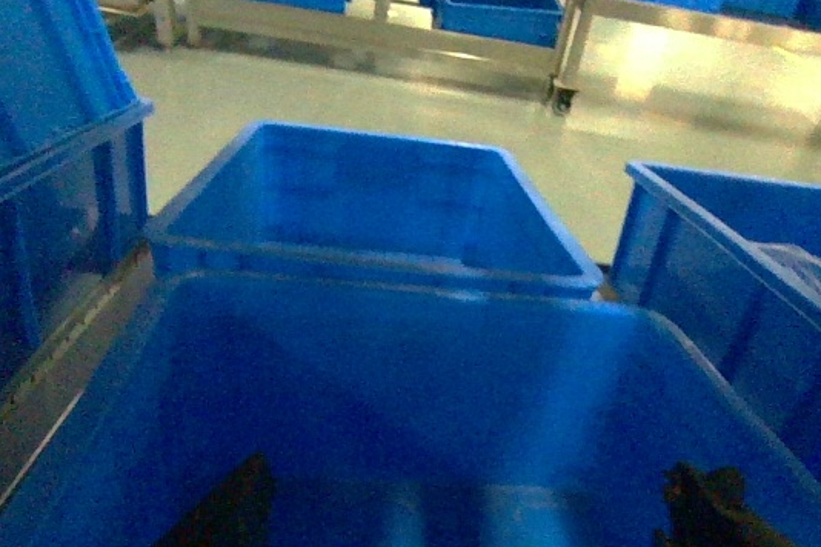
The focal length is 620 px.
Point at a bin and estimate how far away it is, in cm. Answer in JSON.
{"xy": [342, 205], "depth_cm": 81.7}
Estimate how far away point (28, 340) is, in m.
0.531
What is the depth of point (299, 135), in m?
0.767
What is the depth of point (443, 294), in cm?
39.6
